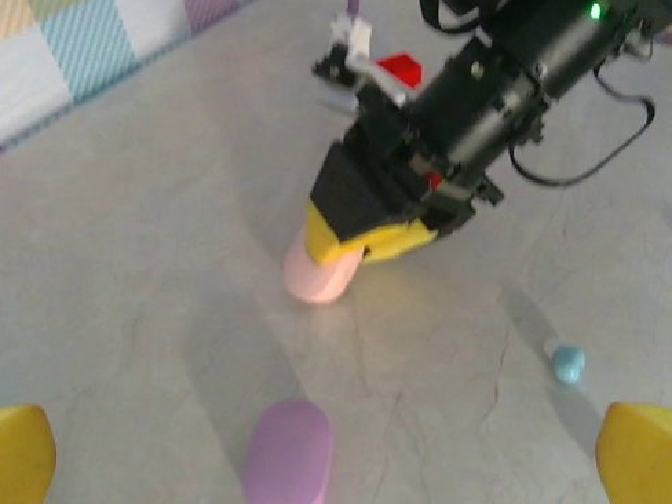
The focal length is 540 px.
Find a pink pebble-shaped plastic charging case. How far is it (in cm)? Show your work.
Position in the image: (287, 473)
Edge pixels: (246, 456), (328, 472)
Apparent size = sqrt((328 - 246)^2 + (472 - 456)^2) = 84 px
True size: about 4.0 cm
Distance from the camera = focal length * true size / apparent size = 540 * 4.0 / 84 = 25.7 cm
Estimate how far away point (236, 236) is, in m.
0.40
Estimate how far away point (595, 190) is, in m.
0.41
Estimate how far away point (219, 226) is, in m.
0.41
